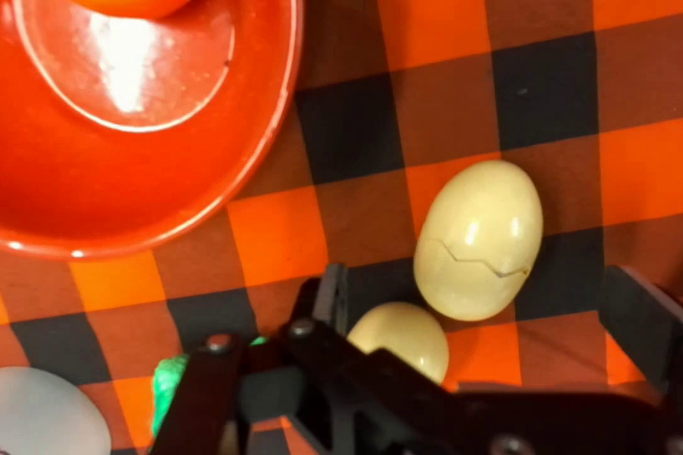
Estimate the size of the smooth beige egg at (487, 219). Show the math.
True span ≈ 6.0 cm
Edges: (449, 317), (510, 163)
Span in the image = √((510 - 449)² + (317 - 163)²) = 166 px
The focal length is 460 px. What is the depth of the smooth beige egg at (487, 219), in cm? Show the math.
Distance from the camera = focal length × true span / span in the image = 460 × 6.0 / 166 = 16.6 cm
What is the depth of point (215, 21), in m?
0.18
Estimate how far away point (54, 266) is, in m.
0.21
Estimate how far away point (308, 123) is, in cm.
19.2
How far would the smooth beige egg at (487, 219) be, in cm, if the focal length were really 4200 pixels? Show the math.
Distance from the camera = focal length × true span / span in the image = 4200 × 6.0 / 166 = 151.8 cm
